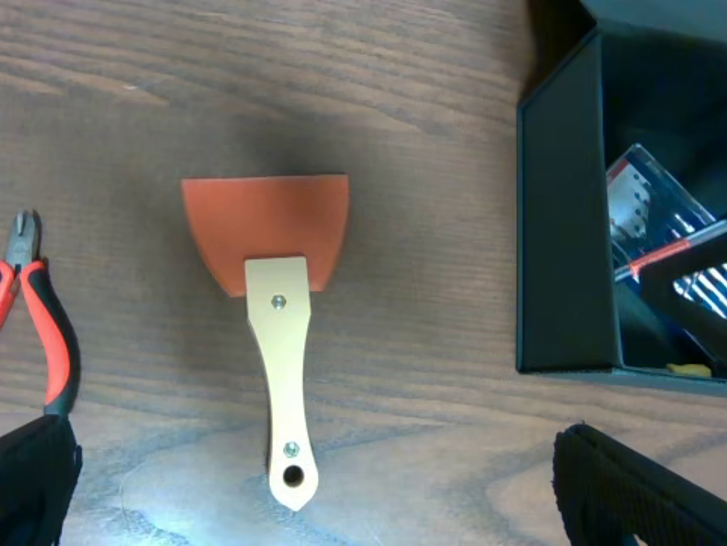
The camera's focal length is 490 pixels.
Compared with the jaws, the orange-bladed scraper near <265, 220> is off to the left.
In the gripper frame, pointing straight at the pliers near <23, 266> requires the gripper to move down.
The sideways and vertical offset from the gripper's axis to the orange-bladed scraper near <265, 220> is 3.0 cm left and 2.3 cm down.
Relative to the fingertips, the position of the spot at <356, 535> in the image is lower.
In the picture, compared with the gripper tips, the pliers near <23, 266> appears higher.
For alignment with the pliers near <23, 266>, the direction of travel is left.
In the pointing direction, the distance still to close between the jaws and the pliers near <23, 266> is 15.8 cm.
